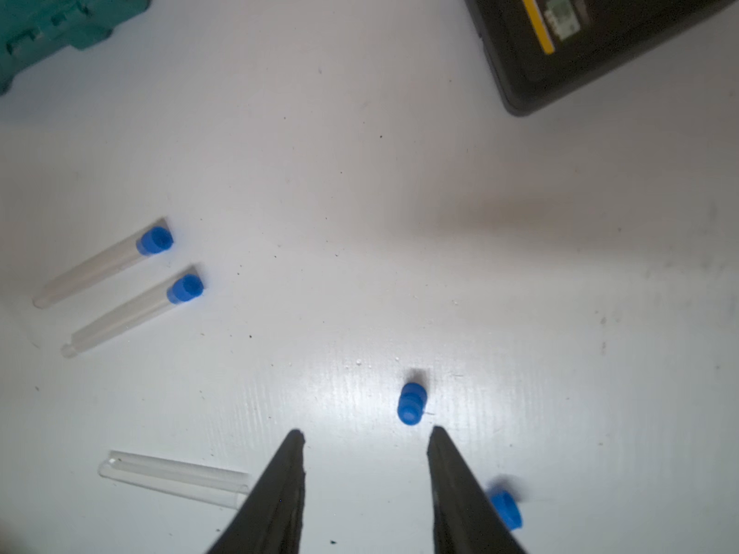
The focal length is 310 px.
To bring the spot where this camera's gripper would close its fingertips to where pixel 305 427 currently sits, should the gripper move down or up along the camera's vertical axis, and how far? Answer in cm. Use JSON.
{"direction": "down", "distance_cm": 4.6}

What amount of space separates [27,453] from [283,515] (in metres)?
0.40

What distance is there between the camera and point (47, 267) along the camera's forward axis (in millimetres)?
255

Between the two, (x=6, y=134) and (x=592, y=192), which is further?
(x=6, y=134)

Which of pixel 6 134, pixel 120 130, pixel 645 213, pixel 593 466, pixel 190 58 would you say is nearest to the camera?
pixel 645 213

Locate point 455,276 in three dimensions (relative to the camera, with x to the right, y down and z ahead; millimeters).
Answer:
(47, 0, 172)

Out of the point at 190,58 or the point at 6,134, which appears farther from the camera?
the point at 6,134

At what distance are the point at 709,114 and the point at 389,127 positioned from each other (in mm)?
138

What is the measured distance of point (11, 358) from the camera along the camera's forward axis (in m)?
0.28

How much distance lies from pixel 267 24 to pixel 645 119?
20.1 centimetres

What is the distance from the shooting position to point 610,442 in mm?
163

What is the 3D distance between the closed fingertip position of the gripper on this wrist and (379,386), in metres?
0.10

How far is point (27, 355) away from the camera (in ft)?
0.91

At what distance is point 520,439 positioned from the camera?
17.4cm

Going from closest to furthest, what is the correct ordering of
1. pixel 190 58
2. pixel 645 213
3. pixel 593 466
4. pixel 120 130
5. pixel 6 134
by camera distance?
pixel 645 213 → pixel 593 466 → pixel 190 58 → pixel 120 130 → pixel 6 134

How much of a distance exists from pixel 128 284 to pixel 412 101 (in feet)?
0.79

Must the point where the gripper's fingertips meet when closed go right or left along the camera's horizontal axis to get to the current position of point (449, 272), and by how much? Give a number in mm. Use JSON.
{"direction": "right", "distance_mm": 46}

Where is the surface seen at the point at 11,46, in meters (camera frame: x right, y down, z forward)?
(-0.233, -0.139, 0.191)

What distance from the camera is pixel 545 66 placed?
5.01 inches

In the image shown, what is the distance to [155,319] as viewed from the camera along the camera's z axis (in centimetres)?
23.2

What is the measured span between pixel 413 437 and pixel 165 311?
0.20 m

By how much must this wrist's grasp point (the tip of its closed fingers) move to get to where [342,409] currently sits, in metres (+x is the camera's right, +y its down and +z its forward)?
(-0.015, 0.031, 0.105)

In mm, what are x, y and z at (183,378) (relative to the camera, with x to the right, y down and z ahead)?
(-142, 72, 233)

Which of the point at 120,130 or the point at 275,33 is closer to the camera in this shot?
the point at 275,33

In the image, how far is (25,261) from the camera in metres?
0.26

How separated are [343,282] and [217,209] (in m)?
0.10

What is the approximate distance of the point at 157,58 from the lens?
0.20 meters
